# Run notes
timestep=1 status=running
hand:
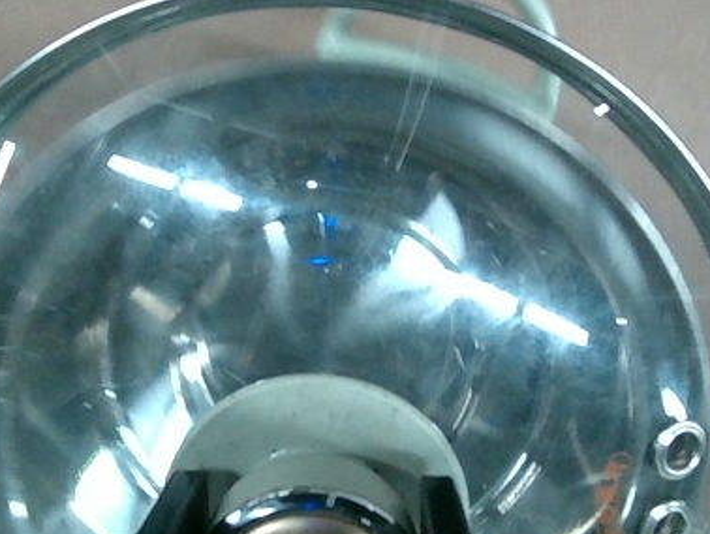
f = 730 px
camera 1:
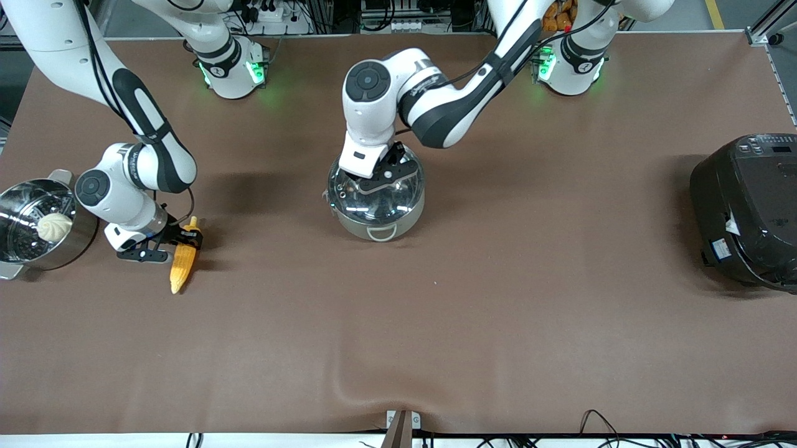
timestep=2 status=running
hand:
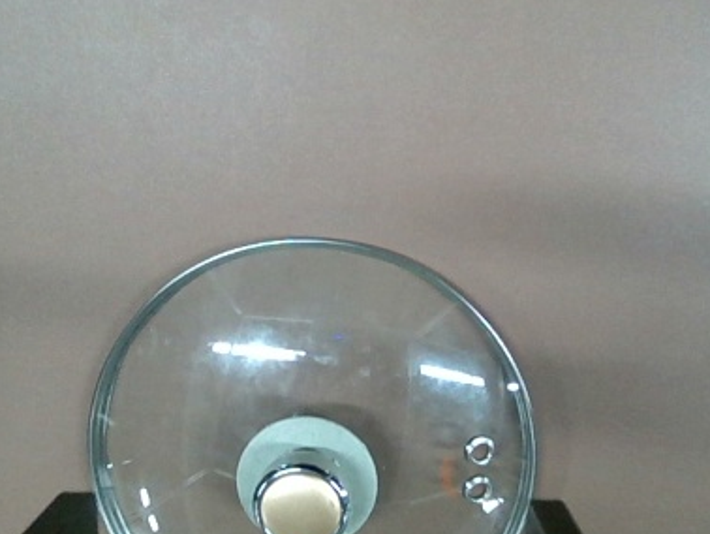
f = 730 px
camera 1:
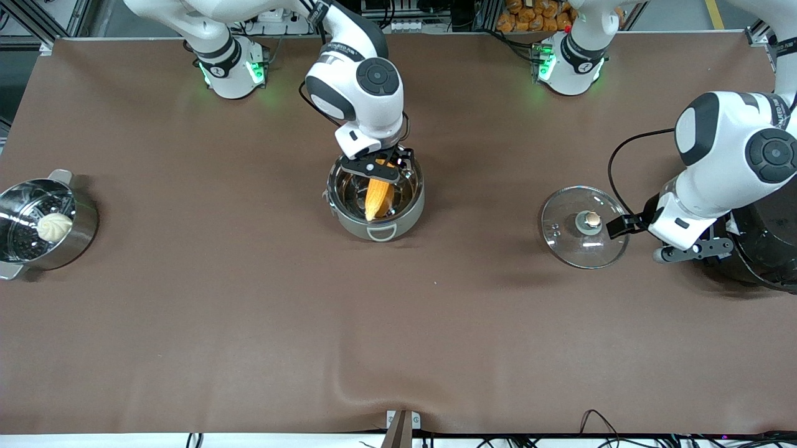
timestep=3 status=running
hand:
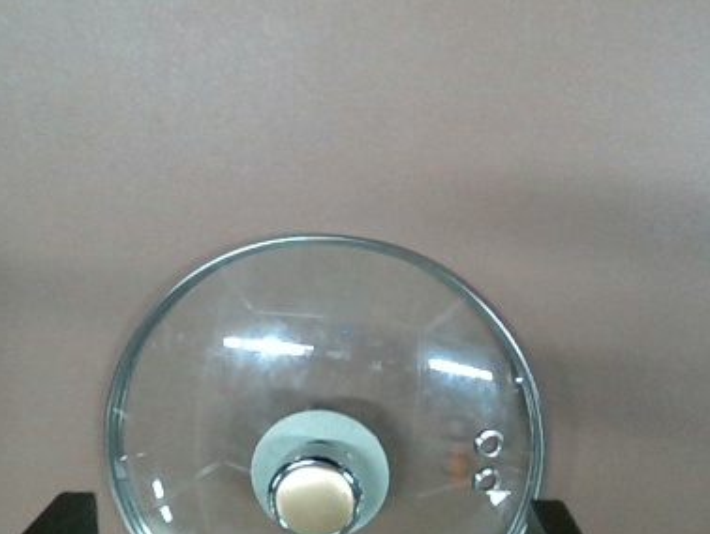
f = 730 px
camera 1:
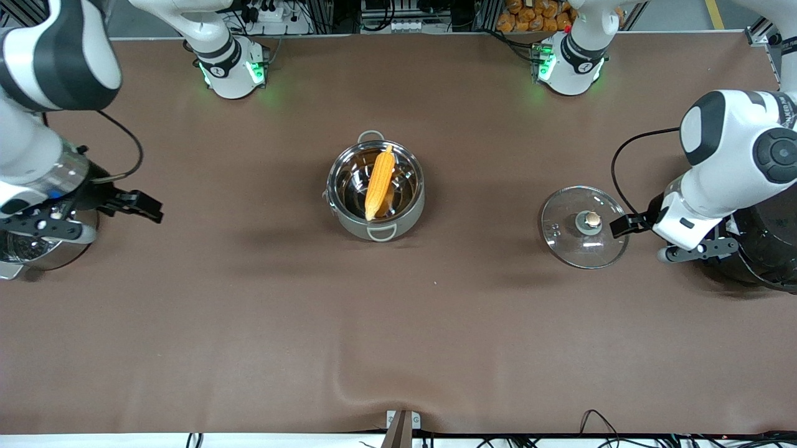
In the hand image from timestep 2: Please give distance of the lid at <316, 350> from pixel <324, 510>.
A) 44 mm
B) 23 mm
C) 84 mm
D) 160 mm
C
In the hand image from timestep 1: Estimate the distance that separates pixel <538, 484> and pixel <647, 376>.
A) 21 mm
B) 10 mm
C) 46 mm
C
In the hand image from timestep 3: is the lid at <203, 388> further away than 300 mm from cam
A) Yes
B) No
A
